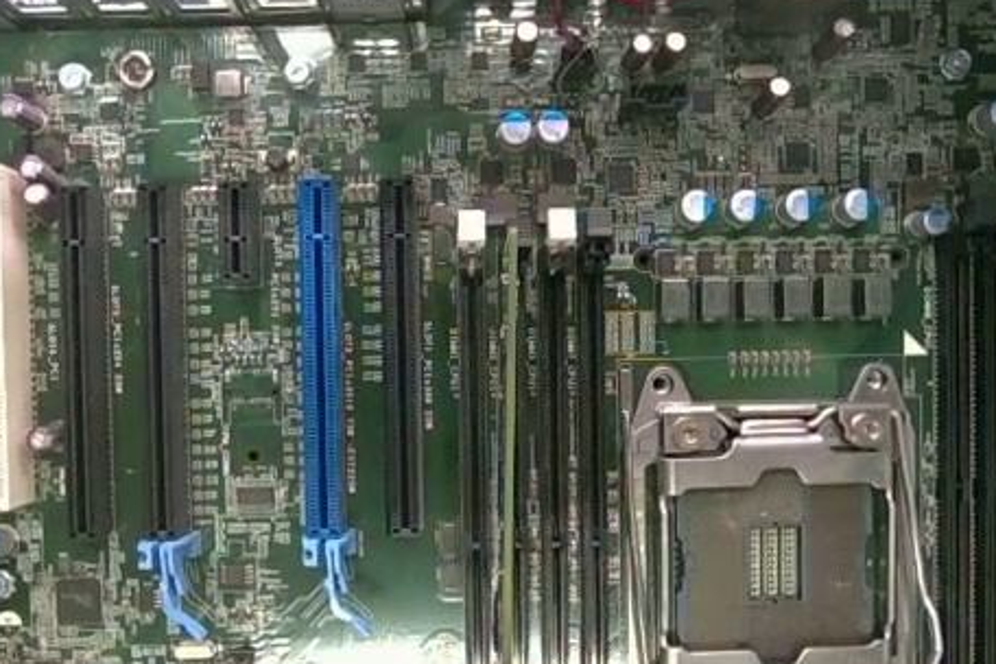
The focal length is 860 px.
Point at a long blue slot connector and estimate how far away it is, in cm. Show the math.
Location: (328, 542)
Edge pixels: (307, 177), (337, 618)
Span in the image = √((337 − 307)² + (618 − 177)²) = 442 px
True span ≈ 10.9 cm
Depth = focal length × true span ÷ span in the image = 860 × 10.9 ÷ 442 = 21.2 cm
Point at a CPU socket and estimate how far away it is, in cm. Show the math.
Location: (776, 582)
Edge pixels: (624, 562), (921, 556)
Span in the image = √((921 − 624)² + (562 − 556)²) = 297 px
True span ≈ 8.1 cm
Depth = focal length × true span ÷ span in the image = 860 × 8.1 ÷ 297 = 23.5 cm
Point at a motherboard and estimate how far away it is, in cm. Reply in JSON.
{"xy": [641, 361], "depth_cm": 22.5}
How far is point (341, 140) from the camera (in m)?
0.224
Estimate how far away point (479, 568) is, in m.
0.225
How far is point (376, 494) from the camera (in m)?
0.226
